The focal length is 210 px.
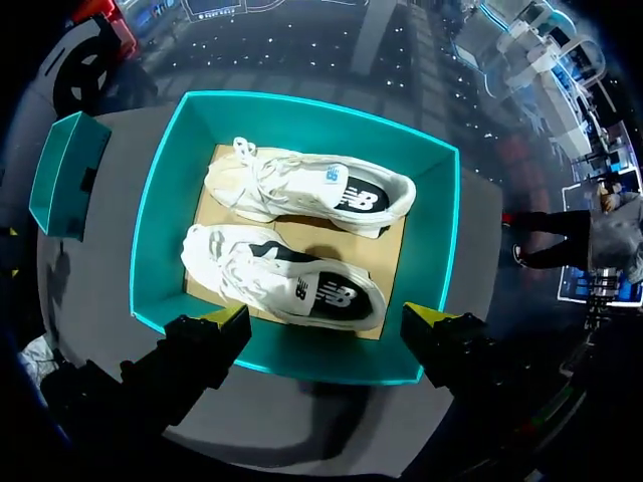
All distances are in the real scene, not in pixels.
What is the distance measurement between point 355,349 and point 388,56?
64.2cm

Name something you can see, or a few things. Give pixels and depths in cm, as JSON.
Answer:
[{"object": "teal shoebox", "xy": [166, 231], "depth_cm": 23.7}]

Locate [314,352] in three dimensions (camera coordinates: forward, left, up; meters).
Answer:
(0.244, 0.014, -0.158)

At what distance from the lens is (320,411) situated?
31.1 centimetres

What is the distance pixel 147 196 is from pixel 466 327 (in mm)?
302

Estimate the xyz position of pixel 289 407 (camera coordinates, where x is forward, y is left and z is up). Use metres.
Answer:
(0.305, 0.070, -0.343)

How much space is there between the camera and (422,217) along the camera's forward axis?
29.1 cm

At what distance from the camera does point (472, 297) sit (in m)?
0.36

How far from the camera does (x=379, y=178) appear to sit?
0.27m

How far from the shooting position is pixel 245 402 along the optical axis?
0.973ft

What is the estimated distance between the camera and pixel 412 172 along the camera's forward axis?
0.31 meters

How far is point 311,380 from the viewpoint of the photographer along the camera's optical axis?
0.19 meters

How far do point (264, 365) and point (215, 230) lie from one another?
0.18 meters

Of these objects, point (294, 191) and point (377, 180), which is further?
point (377, 180)

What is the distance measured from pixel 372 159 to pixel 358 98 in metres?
0.18

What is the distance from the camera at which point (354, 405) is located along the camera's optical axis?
318mm

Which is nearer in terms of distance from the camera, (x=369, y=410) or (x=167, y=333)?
(x=167, y=333)
